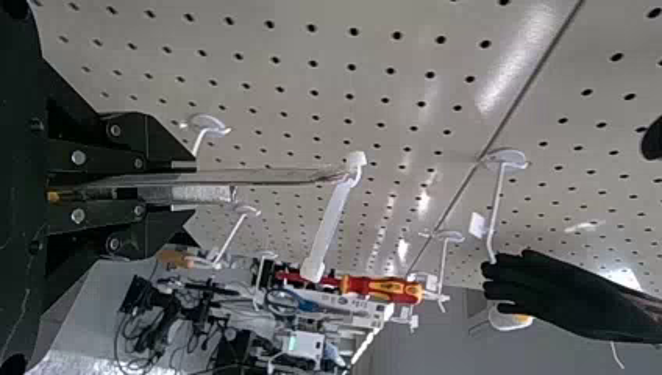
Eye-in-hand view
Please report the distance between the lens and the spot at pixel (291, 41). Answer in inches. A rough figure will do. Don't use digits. Nine inches.
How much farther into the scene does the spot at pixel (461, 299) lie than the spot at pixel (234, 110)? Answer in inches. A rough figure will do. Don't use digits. One hundred twenty-five inches.
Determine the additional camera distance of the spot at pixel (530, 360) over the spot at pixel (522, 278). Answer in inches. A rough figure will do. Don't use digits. Ninety-four inches.
